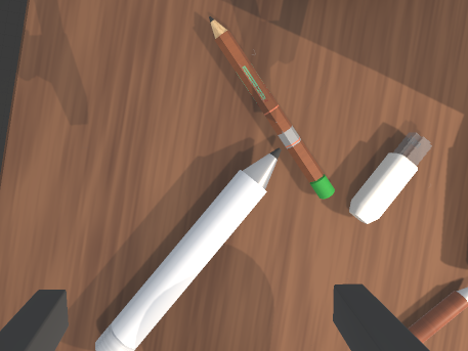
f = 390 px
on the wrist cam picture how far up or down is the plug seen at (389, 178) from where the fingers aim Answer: 21 mm up
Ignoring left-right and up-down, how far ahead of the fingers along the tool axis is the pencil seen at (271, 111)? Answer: 93 mm
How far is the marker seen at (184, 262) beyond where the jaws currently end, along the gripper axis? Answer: 73 mm
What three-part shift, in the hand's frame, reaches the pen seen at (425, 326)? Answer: 126 mm right, 62 mm down, 88 mm forward
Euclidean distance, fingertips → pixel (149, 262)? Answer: 97 mm
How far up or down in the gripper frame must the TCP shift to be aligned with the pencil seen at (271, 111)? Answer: 56 mm up
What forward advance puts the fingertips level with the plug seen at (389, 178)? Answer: 88 mm
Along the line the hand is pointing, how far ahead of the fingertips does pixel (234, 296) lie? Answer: 91 mm
